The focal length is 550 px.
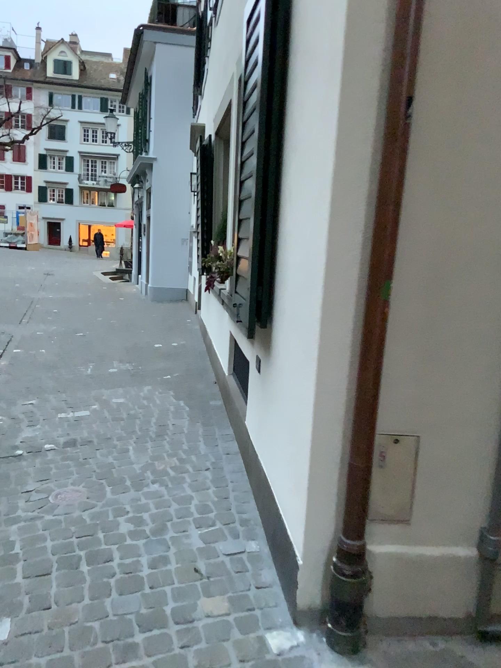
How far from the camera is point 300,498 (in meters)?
1.90

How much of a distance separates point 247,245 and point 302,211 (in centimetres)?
50

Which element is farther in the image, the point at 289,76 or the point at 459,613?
the point at 289,76

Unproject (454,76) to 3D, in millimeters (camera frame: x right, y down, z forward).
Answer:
(568, -697, 1535)

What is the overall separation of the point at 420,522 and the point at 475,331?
0.63m

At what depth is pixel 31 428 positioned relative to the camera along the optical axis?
12.0ft

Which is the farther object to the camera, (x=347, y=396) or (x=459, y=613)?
(x=459, y=613)

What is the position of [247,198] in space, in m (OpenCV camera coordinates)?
(-0.01, -0.57, 2.47)

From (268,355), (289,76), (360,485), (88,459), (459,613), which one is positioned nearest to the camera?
(360,485)

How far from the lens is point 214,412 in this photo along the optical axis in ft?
13.0

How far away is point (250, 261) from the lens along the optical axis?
242 centimetres

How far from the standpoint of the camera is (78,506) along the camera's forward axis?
8.52 feet

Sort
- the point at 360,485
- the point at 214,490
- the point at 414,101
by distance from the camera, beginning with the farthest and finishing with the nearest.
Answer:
the point at 214,490, the point at 360,485, the point at 414,101

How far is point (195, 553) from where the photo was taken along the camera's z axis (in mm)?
2242

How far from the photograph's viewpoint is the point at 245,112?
7.84 ft

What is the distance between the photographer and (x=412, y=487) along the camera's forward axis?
1.75m

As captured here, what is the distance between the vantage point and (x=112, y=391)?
4.41m

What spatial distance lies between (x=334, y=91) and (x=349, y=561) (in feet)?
4.57

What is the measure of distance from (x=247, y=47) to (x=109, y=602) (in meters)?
2.22

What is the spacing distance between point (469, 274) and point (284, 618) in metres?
1.28

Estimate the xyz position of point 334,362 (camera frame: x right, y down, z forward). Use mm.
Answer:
(259, 110, 1691)

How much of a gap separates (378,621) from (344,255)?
1.19 m

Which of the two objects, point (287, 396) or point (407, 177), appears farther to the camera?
point (287, 396)
